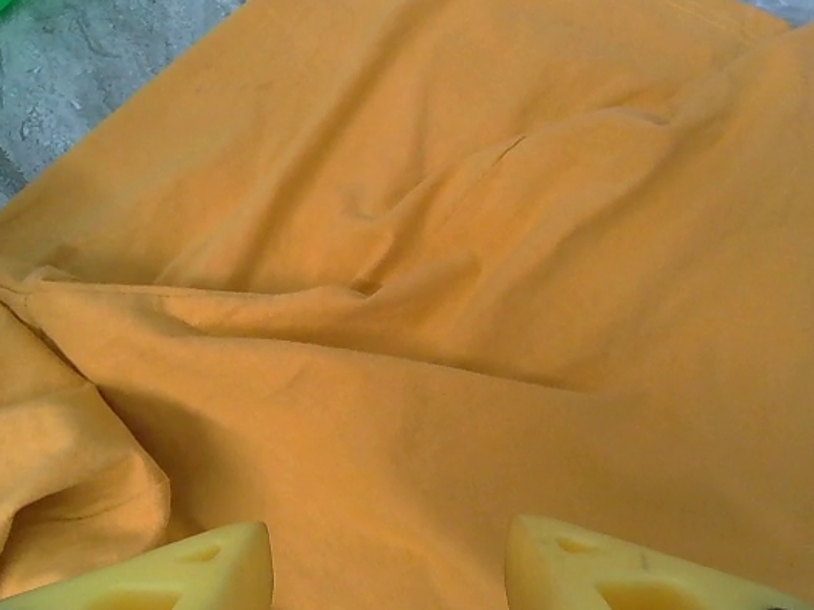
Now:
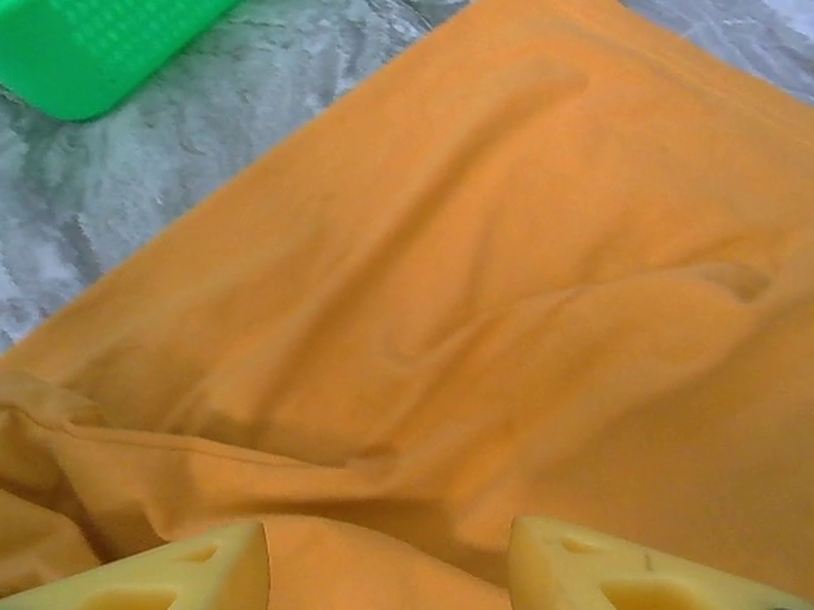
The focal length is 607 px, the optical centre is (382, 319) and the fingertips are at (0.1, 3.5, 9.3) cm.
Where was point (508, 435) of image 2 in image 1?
[476, 267]
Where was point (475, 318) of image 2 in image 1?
[427, 176]
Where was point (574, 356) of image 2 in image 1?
[524, 192]
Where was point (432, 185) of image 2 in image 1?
[366, 64]
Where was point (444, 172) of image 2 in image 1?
[376, 52]
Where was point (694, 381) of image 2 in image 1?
[626, 199]
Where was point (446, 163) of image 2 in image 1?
[376, 44]
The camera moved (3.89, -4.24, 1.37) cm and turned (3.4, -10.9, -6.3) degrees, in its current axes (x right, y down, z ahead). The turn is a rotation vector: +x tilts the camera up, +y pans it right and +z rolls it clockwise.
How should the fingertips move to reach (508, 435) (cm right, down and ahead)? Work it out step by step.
Match in image 1: (476, 267)
Lens distortion: small
With the camera's turn undone = (476, 267) rotated by (-3.4, 10.9, 6.3) degrees = (602, 319)
Shift in y = 319 - 435 = -116 px
Pixels from centre = 319 - 319 = 0 px
Depth = (focal length * move down - pixels from centre * move ahead) / shift = (607 * (-4.24) - 0 * 1.37) / (-116) = (-2573.68 - 0) / (-116) = -2573.68 / (-116) = 22.2 cm
Right of the camera = (x - centre x) * depth / focal length = (508 - 382) * 22.2 / 607 = 4.6 cm
Down from the camera = (y - centre y) * depth / focal length = (435 - 319) * 22.2 / 607 = 4.2 cm
From the fingertips = (right, down, depth) - fingertips = (4.6, 4.2, 22.2) - (0.1, 3.5, 9.3) = (4.5, 0.7, 12.9) cm
Is that point where the fingertips would close? no
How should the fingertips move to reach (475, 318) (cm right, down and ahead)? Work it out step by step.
Match in image 1: (427, 176)
Lens distortion: small
With the camera's turn undone = (427, 176) rotated by (-3.4, 10.9, 6.3) degrees = (559, 222)
Shift in y = 222 - 318 = -96 px
Pixels from centre = 222 - 319 = -97 px
Depth = (focal length * move down - pixels from centre * move ahead) / shift = (607 * (-4.24) - (-97) * 1.37) / (-96) = (-2573.68 - (-132.89)) / (-96) = -2440.79 / (-96) = 25.4 cm
Right of the camera = (x - centre x) * depth / focal length = (475 - 382) * 25.4 / 607 = 3.9 cm
Down from the camera = (y - centre y) * depth / focal length = (318 - 319) * 25.4 / 607 = 0.0 cm
From the fingertips = (right, down, depth) - fingertips = (3.9, 0.0, 25.4) - (0.1, 3.5, 9.3) = (3.8, -3.5, 16.1) cm
Is that point where the fingertips would close? no
